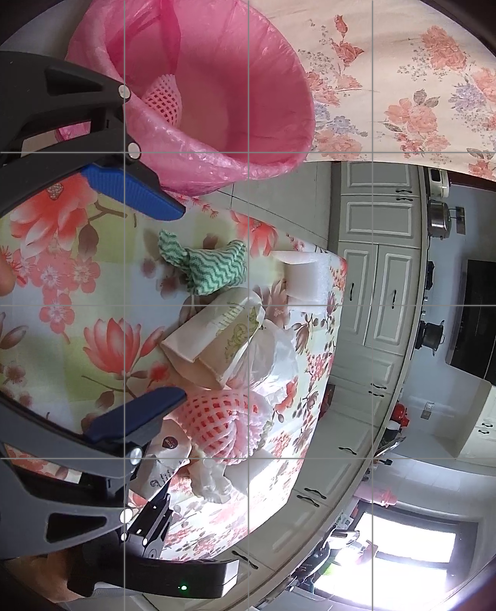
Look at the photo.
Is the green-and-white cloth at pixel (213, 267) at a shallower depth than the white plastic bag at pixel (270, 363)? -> Yep
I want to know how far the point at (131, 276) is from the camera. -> 6.7 inches
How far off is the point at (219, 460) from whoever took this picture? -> 6.0 inches
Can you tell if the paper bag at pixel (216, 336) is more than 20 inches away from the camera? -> Nope
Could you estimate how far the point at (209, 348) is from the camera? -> 8.2 inches
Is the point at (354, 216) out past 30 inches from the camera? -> Yep
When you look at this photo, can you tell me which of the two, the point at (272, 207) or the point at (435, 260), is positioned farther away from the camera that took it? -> The point at (435, 260)
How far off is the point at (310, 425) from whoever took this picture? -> 20.3 inches
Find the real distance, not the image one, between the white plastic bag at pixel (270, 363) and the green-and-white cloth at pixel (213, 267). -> 4.1 inches
